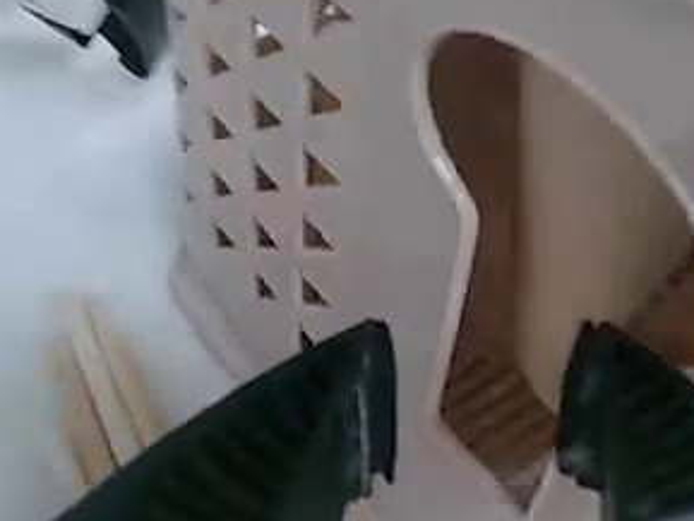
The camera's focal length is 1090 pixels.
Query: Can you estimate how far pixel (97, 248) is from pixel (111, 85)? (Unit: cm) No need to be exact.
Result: 7 centimeters
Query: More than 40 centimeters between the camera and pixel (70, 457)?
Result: no
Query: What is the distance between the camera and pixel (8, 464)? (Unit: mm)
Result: 239 millimeters
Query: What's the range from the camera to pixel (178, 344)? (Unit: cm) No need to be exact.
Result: 27 centimeters
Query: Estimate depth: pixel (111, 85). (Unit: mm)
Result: 323 millimeters
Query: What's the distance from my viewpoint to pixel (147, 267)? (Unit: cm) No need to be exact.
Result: 28 centimeters
